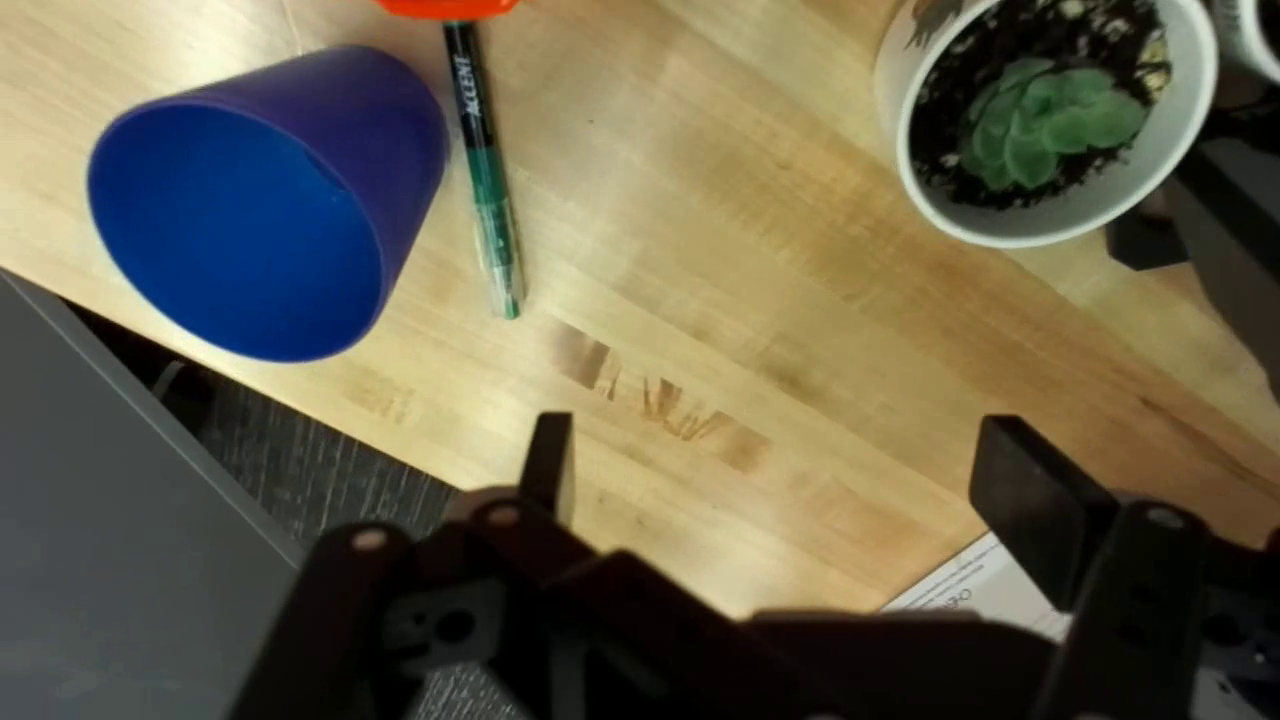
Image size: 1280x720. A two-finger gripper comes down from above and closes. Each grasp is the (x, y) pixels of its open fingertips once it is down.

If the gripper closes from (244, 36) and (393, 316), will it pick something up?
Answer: Yes

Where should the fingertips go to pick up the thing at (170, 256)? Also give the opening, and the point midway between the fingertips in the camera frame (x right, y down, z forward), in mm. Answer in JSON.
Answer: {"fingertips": [[153, 81], [396, 309]], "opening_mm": 90, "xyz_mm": [-108, -47, 223]}

